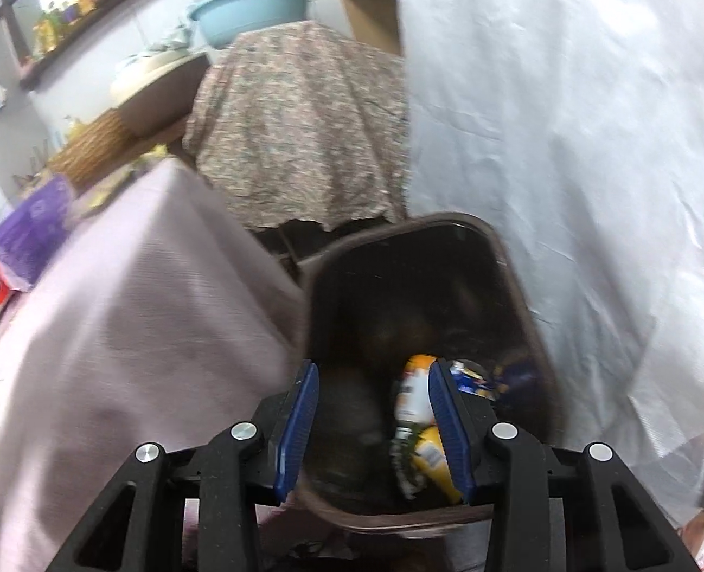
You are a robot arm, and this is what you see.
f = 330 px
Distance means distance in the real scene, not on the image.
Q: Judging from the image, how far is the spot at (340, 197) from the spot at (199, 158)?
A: That's roughly 39.4 centimetres.
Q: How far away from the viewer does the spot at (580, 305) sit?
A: Looks like 25.2 centimetres.
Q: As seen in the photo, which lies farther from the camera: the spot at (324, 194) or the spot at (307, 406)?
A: Farther: the spot at (324, 194)
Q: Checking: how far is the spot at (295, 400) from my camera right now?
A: About 9.1 centimetres.
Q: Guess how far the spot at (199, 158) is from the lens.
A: Maybe 74.8 centimetres.
